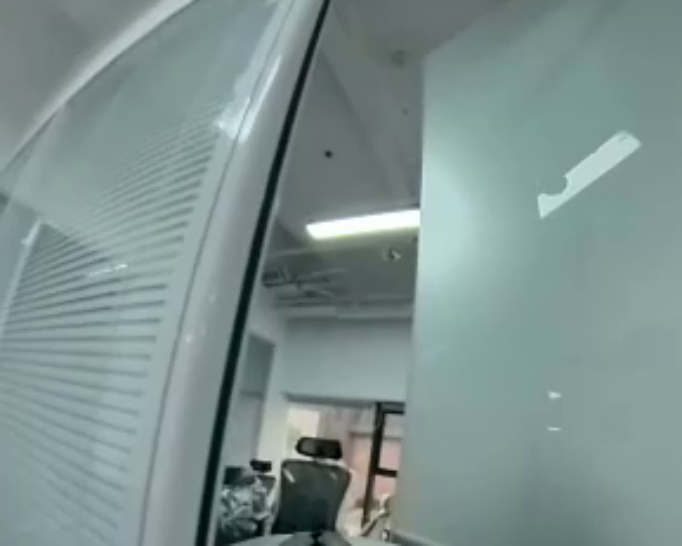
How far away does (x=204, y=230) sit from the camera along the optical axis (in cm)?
38.3

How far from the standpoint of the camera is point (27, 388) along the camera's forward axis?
46.5cm

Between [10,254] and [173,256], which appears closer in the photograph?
[173,256]

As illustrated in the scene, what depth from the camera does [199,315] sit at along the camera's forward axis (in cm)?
32.6

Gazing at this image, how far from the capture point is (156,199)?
494 millimetres

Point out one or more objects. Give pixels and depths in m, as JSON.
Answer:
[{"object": "dark office chair", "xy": [312, 473], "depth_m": 1.741}]

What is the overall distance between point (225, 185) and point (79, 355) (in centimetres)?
31.9

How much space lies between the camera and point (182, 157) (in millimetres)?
514

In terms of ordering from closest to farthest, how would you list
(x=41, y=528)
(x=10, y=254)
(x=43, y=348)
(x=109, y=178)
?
(x=41, y=528) < (x=43, y=348) < (x=109, y=178) < (x=10, y=254)

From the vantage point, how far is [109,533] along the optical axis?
0.26 metres

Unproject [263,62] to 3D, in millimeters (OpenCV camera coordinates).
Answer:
(-111, -328, 528)

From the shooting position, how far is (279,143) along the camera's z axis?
459 mm

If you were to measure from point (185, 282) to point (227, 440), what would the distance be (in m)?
0.17

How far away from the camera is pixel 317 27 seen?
1.986ft

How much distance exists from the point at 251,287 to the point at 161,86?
25.89 inches

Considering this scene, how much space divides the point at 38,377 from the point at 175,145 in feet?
1.48

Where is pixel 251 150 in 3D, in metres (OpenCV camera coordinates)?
(-0.104, -0.150, 0.424)

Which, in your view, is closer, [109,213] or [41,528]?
[41,528]
